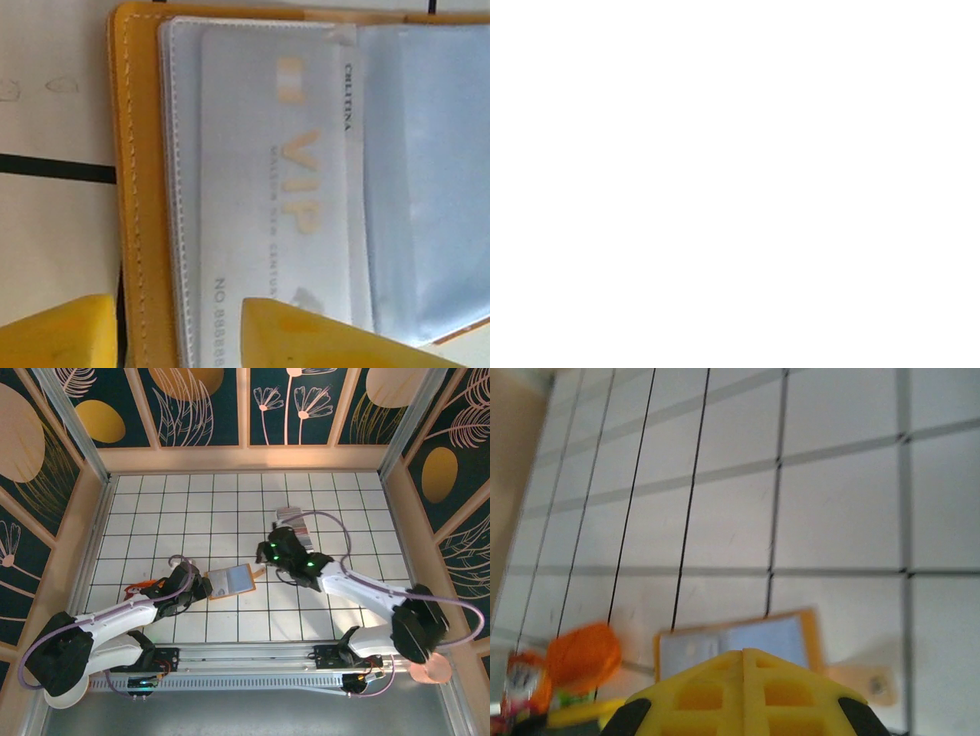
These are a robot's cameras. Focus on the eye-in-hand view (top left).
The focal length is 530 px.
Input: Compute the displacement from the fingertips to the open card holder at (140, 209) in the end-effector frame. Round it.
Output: Left: 1 centimetre, up: 0 centimetres, forward: 3 centimetres.
